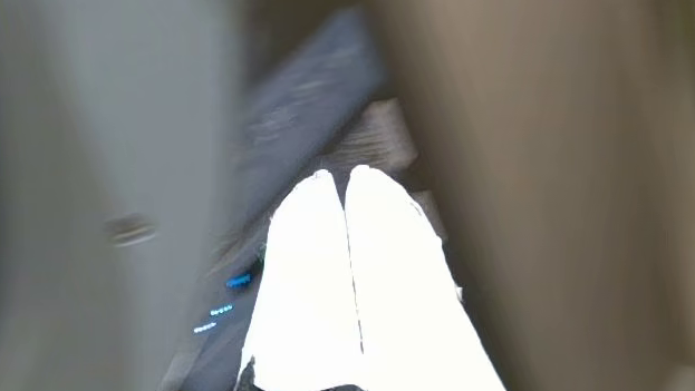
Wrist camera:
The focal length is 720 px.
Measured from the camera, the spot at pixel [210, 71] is 16.9cm away.
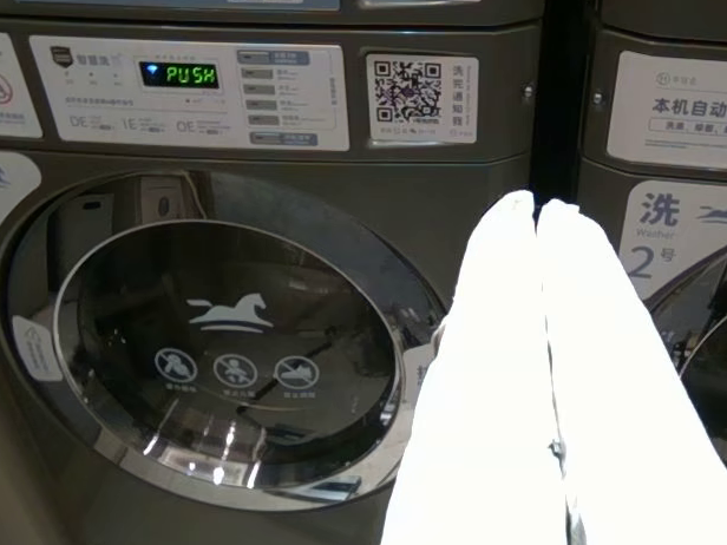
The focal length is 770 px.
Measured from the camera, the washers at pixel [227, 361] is 97.7cm away.
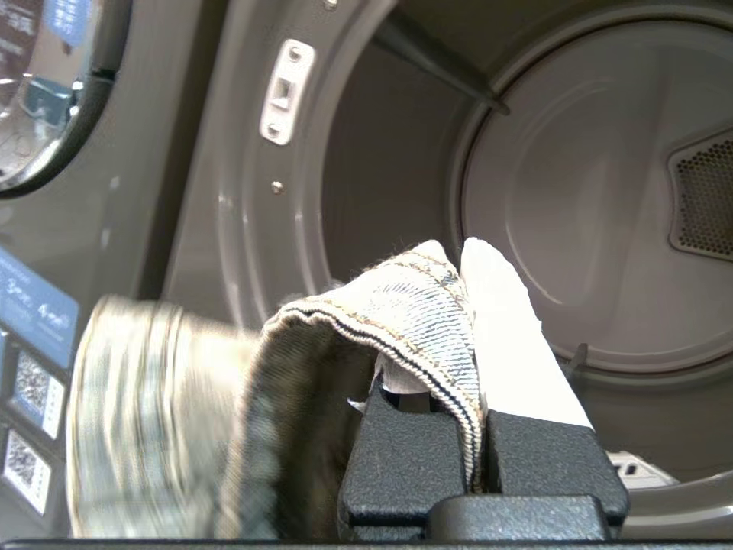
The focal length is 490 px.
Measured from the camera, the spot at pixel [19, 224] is 62.3cm away.
